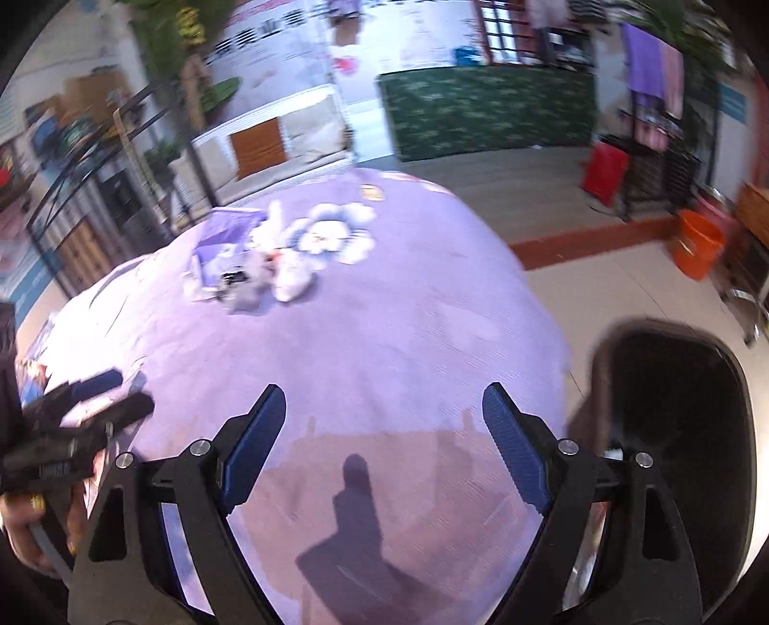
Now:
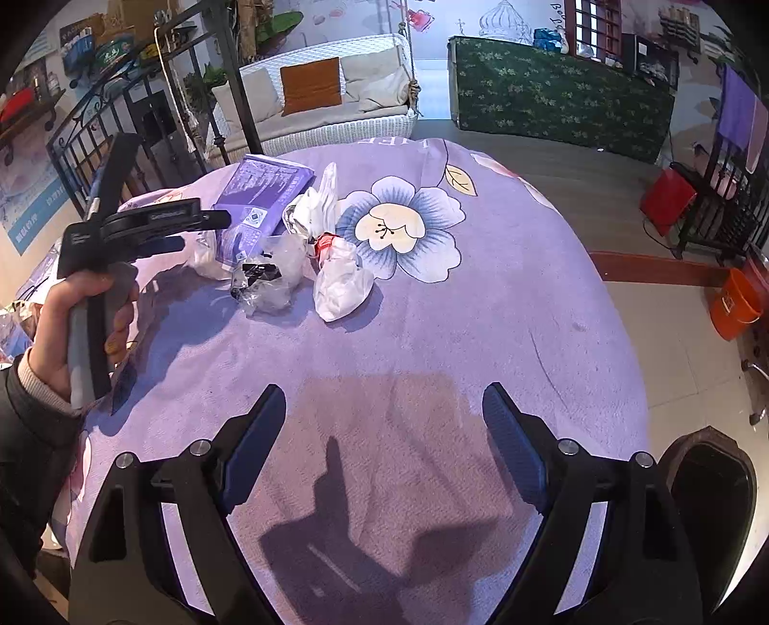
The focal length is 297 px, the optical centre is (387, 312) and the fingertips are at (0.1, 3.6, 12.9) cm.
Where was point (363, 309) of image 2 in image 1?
[309, 290]
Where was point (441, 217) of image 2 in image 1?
[359, 220]
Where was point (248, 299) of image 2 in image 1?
[229, 299]
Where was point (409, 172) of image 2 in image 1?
[334, 197]
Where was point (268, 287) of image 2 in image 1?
[242, 286]
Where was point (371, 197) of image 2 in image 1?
[308, 220]
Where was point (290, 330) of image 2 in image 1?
[261, 317]
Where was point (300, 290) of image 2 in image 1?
[264, 292]
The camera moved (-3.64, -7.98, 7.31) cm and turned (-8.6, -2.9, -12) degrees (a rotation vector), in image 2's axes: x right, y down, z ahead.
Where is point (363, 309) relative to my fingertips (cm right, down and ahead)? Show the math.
Match in image 1: (309, 290)
Lens distortion: small
Without the rotation = (309, 290) rotated by (8.6, 2.9, 12) degrees = (334, 231)
Parallax in y = 231 - 309 = -78 px
Pixels from centre = 231 - 312 = -81 px
Depth = (focal length * move down - pixels from centre * move ahead) / parallax = (297 * (-7.98) - (-81) * 7.31) / (-78) = (-2370.06 - (-592.11)) / (-78) = -1777.95 / (-78) = 22.8 cm
Right of the camera = (x - centre x) * depth / focal length = (363 - 387) * 22.8 / 297 = -1.8 cm
Down from the camera = (y - centre y) * depth / focal length = (309 - 312) * 22.8 / 297 = -0.2 cm
Offset = (right, down, depth) - fingertips = (-1.8, -0.2, 22.8) - (0.1, 3.6, 12.9) = (-1.9, -3.8, 9.9) cm
If I closed now, would that point be between the fingertips? no
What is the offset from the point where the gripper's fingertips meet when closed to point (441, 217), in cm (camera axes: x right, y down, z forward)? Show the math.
Match in image 1: (359, 220)
Lens distortion: small
Without the rotation = (359, 220) rotated by (8.6, 2.9, 12) degrees = (399, 166)
Parallax in y = 166 - 217 = -51 px
Pixels from centre = 166 - 312 = -146 px
Depth = (focal length * move down - pixels from centre * move ahead) / parallax = (297 * (-7.98) - (-146) * 7.31) / (-51) = (-2370.06 - (-1067.26)) / (-51) = -1302.8 / (-51) = 25.5 cm
Right of the camera: about 4.9 cm
Down from the camera: about -8.6 cm
Offset = (right, down, depth) - fingertips = (4.9, -8.6, 25.5) - (0.1, 3.6, 12.9) = (4.8, -12.2, 12.6) cm
If I closed now, would that point be between the fingertips? no
